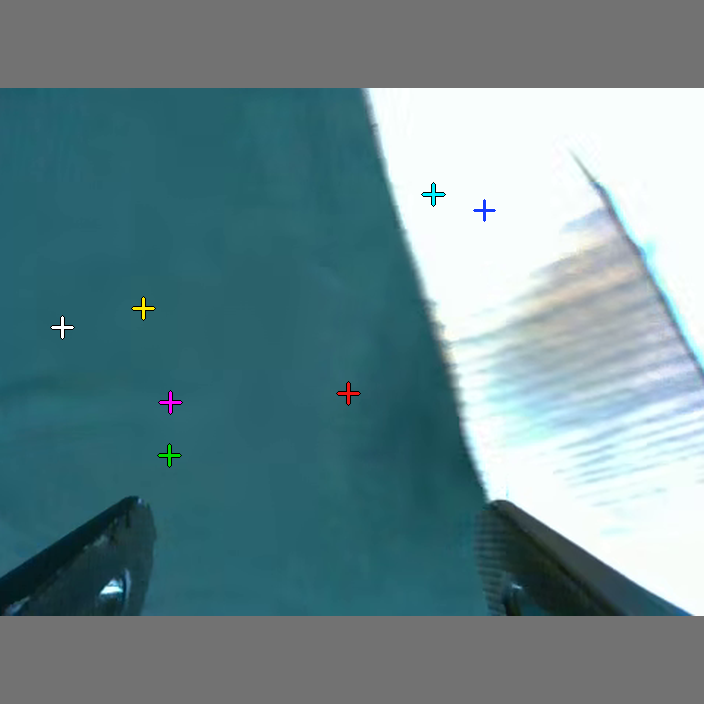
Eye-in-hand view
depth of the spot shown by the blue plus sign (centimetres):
18.4
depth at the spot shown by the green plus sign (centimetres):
26.6
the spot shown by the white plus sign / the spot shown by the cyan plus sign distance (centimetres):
22.1
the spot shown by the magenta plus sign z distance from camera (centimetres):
25.5
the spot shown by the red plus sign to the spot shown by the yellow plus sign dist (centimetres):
11.9
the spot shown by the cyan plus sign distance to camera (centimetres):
18.7
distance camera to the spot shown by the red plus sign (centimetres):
22.1
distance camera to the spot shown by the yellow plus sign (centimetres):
24.4
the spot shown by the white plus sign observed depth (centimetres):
26.5
